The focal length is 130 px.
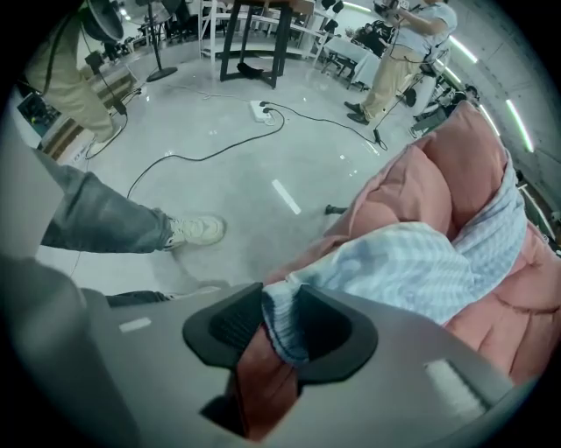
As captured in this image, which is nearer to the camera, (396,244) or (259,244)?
(396,244)

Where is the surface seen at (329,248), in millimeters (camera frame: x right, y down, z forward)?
(46, 28, 125)

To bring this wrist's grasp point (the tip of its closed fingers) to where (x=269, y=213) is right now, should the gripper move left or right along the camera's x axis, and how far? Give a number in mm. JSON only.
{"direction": "left", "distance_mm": 51}

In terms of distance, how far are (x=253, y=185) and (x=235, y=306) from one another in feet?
1.830

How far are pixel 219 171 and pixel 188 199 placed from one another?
18.6 cm

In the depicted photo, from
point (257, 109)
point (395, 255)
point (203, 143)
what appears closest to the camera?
point (395, 255)

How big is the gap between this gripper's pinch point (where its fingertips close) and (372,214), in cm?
12.2

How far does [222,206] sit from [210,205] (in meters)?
0.049

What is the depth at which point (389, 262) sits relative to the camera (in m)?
0.099

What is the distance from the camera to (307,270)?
0.344 feet

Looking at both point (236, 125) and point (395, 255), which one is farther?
point (236, 125)

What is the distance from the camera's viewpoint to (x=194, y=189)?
50.3 centimetres

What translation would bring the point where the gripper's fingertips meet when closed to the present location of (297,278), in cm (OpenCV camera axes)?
(1.9, -0.4, -0.3)

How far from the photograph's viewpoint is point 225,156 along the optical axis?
58.5 cm

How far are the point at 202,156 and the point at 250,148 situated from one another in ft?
0.795

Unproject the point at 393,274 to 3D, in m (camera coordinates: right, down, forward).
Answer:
(0.104, 0.052, 0.099)

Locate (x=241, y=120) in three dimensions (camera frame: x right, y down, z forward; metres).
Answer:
(-0.257, -0.614, 0.681)

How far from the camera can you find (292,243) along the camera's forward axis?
0.544 meters

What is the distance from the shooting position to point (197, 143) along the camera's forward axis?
564mm

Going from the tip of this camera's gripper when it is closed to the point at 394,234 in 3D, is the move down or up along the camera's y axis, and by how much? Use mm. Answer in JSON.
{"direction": "up", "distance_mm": 38}

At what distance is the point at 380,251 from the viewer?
0.336 feet

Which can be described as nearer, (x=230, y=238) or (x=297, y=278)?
(x=297, y=278)

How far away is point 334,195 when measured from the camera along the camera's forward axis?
671 millimetres

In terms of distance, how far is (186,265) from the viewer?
16.82 inches

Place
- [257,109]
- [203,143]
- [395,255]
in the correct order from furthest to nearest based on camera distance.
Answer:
[257,109]
[203,143]
[395,255]

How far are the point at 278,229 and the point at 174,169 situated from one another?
1.876ft

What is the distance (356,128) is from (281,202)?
44.02 inches
